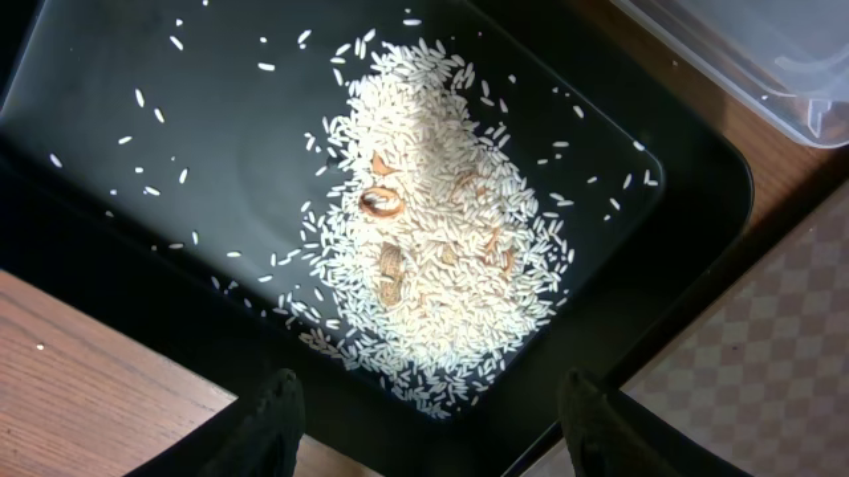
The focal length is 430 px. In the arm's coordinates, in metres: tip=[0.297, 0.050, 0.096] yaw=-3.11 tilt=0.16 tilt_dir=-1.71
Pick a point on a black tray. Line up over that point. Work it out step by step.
Black tray: at (69, 252)
Going straight down, the gripper lands at: (420, 249)
Error right in the image: about -0.143 m
Error up in the image: about 0.004 m
Image right, in the arm's axes = (cos(yaw), sin(yaw)) = (cos(-3.11), sin(-3.11)) = (-1.000, -0.032)
Image up, in the arm's axes = (-sin(yaw), cos(yaw)) = (0.032, -1.000)
Move = error right * image right + error up * image up = -0.143 * (-1.000, -0.032) + 0.004 * (0.032, -1.000) = (0.143, 0.001) m
Goal = tip + move = (0.297, 0.050) + (0.143, 0.001) = (0.440, 0.051) m
Distance to move = sqrt(0.143^2 + 0.001^2) = 0.143 m
Lined up before moving (within 0.02 m)? 0.143 >= 0.02, so no
